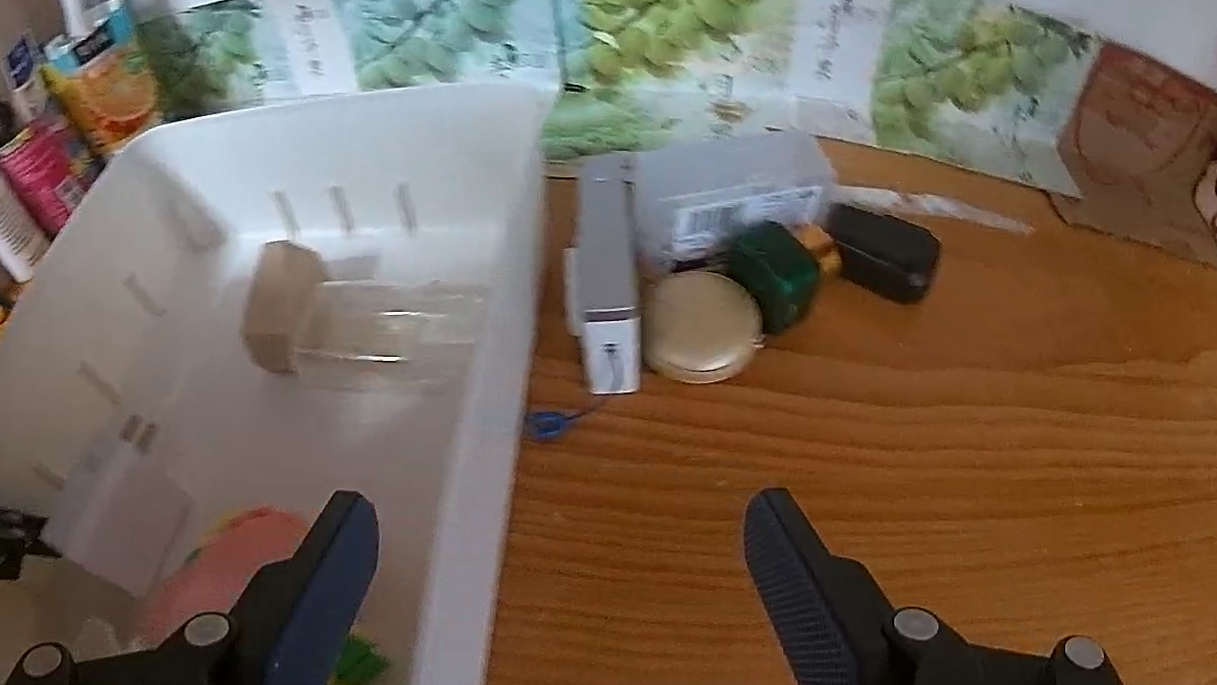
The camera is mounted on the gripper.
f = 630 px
Point to the black case, then give the depth in centimeters. Don't guess: give "n/a" if it isn't shown.
<884, 242>, 27.1 cm
Give a pixel on the gold compact, and its distance along the optical axis in centimeters. Don't guess: give "n/a" if it isn't shown.
<703, 327>, 26.0 cm
Where in the image do you see the tabletop, and how far from the camera (in centimeters)? Don't guess: give "n/a" if it isn't shown.
<961, 481>, 22.0 cm
